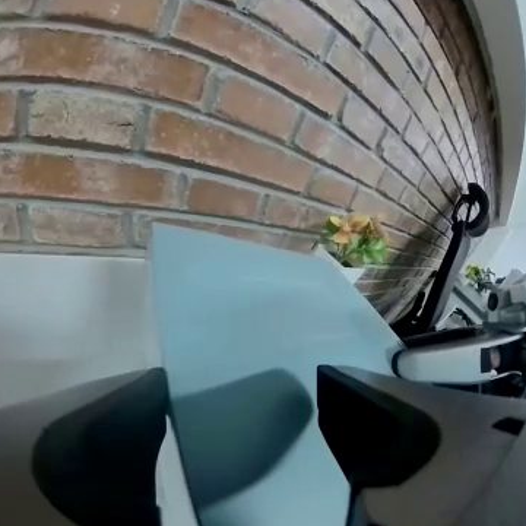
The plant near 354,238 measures 4 inches across.
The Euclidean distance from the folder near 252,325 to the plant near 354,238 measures 10 inches.
